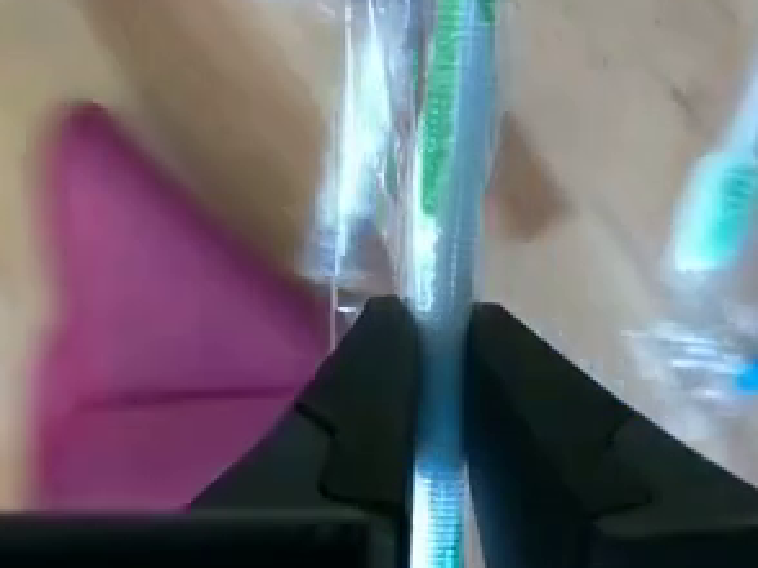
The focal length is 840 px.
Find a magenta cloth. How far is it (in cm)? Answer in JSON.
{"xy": [186, 344], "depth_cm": 22.7}
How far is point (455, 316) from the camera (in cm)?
10.2
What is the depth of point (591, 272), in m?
0.22
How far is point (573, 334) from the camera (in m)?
0.22
